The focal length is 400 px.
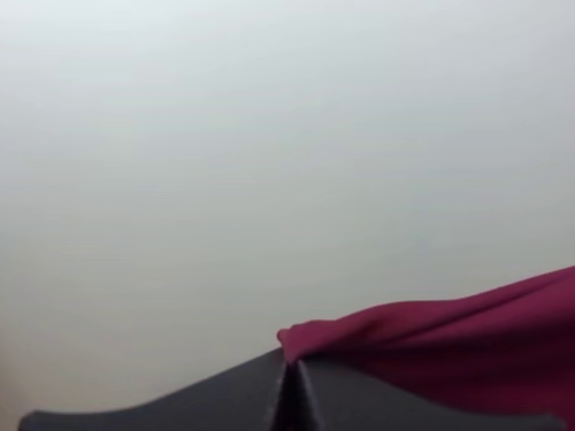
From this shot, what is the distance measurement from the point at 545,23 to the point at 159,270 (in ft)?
2.605

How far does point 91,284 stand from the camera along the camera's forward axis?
1.794 feet

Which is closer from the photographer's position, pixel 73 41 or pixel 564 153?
pixel 73 41

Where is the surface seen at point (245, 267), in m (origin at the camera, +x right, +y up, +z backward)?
(-0.060, -0.073, -0.560)

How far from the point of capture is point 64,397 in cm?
55.2

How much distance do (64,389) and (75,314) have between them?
0.145 metres

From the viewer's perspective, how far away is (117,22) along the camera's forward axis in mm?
524

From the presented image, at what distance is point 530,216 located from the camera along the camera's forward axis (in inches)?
23.06

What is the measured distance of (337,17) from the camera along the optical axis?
537mm

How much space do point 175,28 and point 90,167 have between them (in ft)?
0.793

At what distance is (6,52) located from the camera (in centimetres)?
51.5

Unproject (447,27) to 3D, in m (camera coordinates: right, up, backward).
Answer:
(0.252, 0.307, -0.547)

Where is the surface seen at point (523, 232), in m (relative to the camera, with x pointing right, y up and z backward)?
(0.399, -0.021, -0.587)

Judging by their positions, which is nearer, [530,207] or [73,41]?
[73,41]

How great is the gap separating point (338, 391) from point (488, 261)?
611mm

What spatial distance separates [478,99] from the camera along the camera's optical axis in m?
0.564

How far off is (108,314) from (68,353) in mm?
111

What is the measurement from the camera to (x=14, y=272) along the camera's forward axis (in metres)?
0.538

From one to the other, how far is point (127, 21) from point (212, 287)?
431 mm

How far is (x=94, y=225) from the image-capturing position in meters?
0.543
